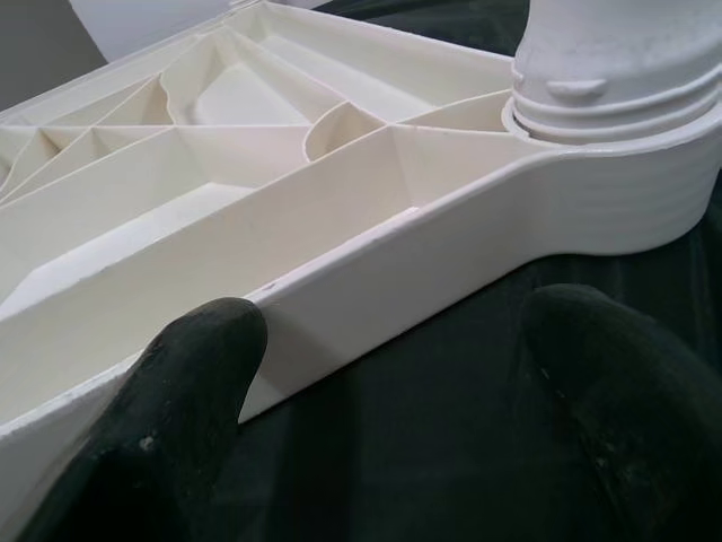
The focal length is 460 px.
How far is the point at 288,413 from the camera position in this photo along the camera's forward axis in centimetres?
11.6

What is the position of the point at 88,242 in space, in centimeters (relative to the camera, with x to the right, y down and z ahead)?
(-12.6, -1.2, 20.7)

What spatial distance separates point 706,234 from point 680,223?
0.012m

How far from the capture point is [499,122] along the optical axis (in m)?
0.137

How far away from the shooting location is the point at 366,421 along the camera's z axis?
11.0cm

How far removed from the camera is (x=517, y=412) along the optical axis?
3.97 inches

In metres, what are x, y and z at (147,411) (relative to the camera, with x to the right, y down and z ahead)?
(-0.028, 0.019, 0.059)

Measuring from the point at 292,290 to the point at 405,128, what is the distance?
67 mm

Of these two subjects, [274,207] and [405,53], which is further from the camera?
[405,53]

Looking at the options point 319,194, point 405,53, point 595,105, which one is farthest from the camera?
point 405,53

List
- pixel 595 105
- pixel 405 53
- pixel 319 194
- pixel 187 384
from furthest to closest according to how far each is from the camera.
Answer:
pixel 405 53
pixel 319 194
pixel 595 105
pixel 187 384

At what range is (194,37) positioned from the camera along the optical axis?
0.345 m

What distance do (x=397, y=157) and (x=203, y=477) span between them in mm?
103

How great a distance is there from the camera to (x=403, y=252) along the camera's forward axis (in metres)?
0.102

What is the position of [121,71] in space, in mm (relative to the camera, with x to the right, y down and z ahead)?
(-179, -146, 334)

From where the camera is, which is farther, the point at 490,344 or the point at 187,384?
the point at 490,344

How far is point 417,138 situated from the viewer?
13.3 centimetres

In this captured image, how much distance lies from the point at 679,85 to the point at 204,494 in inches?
4.67

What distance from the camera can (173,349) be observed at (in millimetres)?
70

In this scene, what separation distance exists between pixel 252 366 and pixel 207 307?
0.015m

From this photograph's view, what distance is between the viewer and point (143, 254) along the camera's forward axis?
12.4cm

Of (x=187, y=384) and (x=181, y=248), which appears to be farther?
(x=181, y=248)

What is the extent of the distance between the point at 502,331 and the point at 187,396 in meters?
0.080
